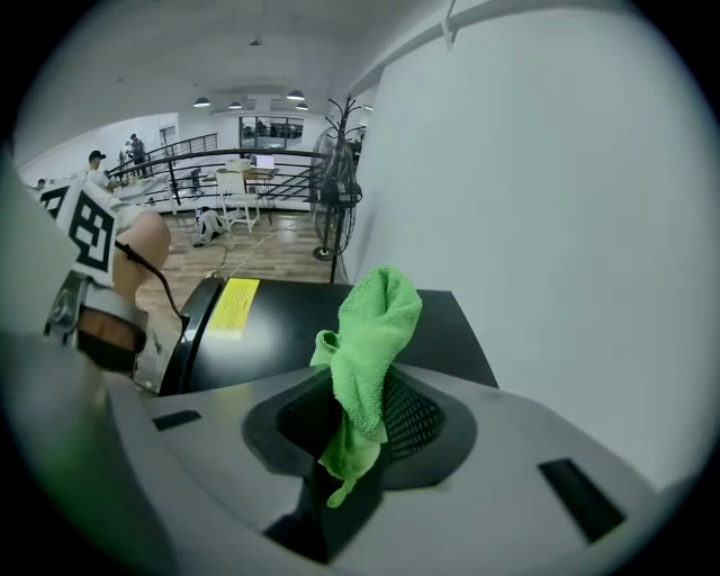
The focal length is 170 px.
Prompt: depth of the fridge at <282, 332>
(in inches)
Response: around 6.3 in

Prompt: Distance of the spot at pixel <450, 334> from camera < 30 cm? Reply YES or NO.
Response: YES

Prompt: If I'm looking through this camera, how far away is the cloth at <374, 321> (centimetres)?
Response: around 10.8 cm

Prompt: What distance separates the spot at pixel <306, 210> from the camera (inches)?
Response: around 119.1 in

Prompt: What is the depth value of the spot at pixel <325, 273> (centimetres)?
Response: around 202.4 cm

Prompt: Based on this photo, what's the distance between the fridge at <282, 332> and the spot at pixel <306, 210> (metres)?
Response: around 3.350 m

